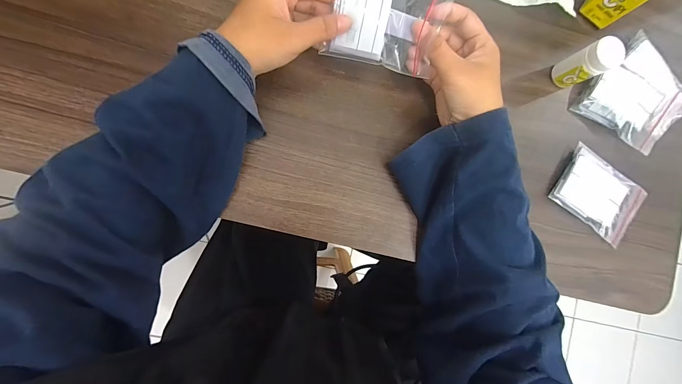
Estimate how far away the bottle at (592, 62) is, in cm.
30.3
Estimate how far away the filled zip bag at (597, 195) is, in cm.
32.4
